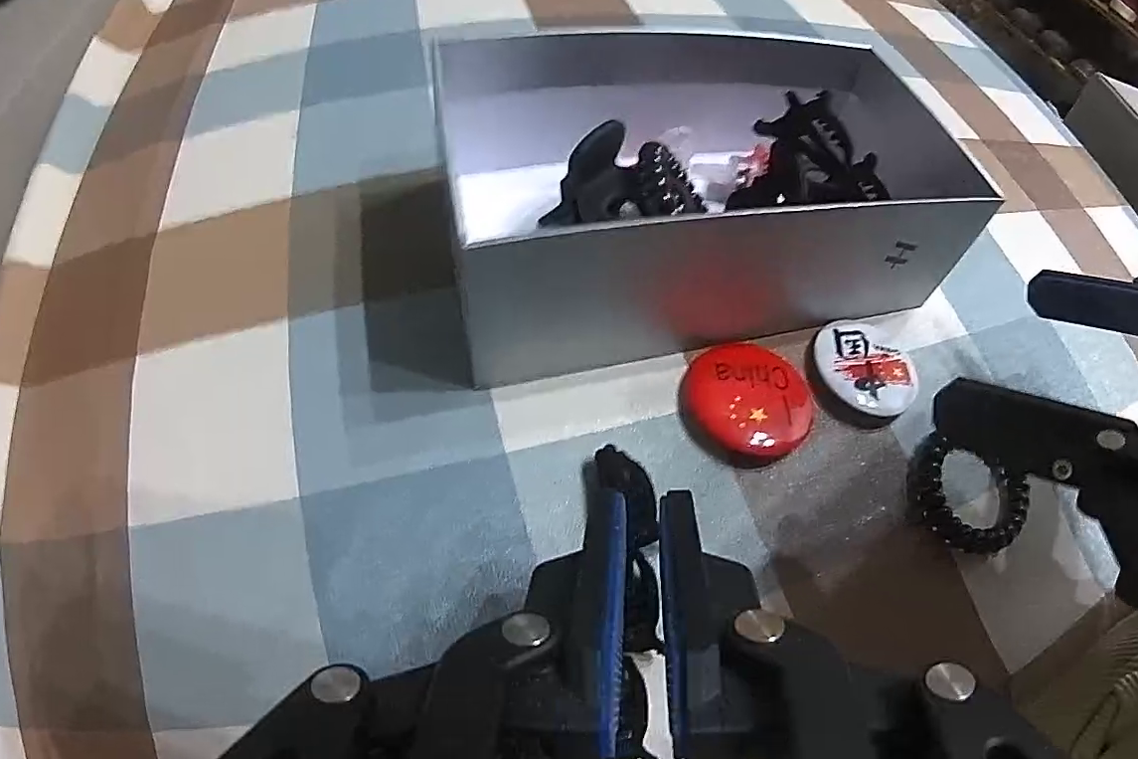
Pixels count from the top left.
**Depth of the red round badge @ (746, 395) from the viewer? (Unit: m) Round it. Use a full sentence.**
Along the camera's viewing axis, the red round badge @ (746, 395) is 0.19 m out.

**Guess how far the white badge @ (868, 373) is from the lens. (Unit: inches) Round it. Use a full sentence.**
From where the picture was taken, the white badge @ (868, 373) is about 8 in away.

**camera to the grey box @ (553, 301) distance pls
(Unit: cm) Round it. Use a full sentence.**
The grey box @ (553, 301) has a depth from the camera of 16 cm.

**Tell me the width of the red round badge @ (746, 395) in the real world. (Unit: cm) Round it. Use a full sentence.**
Width-wise, the red round badge @ (746, 395) comes in at 4 cm.

